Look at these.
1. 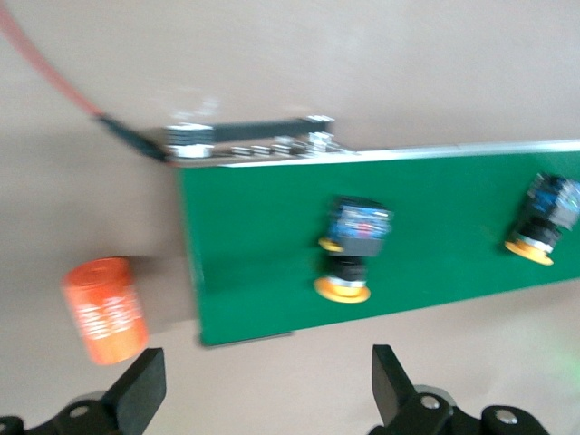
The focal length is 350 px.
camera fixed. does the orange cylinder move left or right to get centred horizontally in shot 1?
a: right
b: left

a

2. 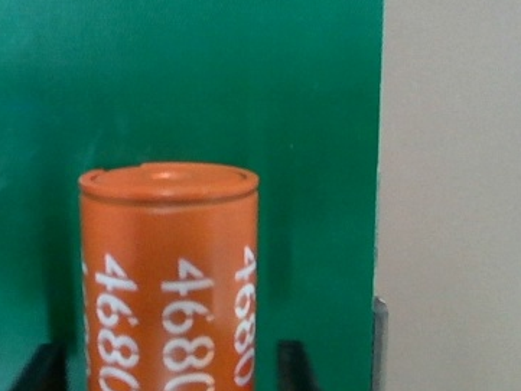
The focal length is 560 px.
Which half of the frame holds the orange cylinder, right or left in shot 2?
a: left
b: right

a

